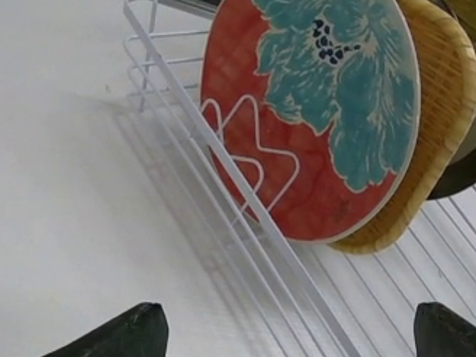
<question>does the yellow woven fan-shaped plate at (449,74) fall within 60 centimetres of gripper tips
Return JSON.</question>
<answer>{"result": true}</answer>
